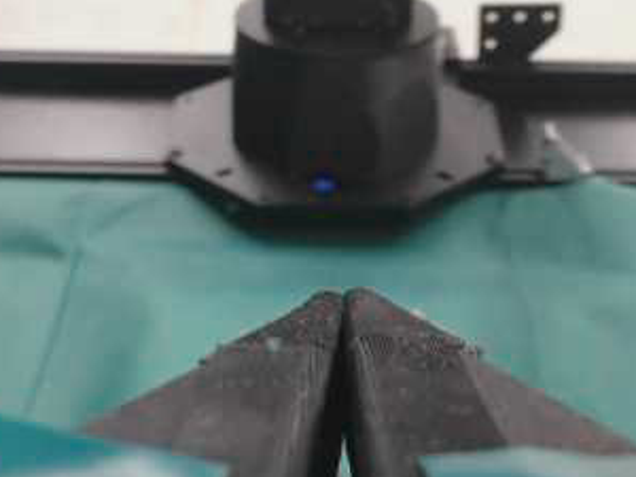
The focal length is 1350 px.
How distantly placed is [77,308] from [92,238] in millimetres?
72

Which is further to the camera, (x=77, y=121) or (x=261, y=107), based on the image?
(x=77, y=121)

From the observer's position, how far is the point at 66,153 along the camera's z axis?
0.861m

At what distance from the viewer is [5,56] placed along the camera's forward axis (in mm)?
963

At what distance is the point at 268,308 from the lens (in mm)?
692

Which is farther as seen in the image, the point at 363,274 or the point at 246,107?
the point at 246,107

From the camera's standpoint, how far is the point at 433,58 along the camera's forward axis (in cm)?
80.4

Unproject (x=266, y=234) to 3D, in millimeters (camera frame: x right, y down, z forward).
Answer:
(-29, -2, 760)

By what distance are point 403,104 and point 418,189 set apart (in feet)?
0.170

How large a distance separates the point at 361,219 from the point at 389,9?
4.88 inches

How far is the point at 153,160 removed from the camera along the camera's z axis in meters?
0.845

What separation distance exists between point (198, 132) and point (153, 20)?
7.386ft

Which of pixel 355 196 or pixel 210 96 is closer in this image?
pixel 355 196

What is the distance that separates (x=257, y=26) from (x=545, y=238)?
0.684ft

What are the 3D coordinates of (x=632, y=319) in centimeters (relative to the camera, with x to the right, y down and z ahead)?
(16.1, 4.1, 68.9)

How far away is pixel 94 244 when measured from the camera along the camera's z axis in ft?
2.447

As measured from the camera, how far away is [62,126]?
893 millimetres

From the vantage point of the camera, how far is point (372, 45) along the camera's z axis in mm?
775

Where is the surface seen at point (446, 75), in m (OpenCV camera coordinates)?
(0.091, -0.115, 0.956)

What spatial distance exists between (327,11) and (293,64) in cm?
4.1

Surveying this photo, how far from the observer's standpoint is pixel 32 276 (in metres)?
0.720
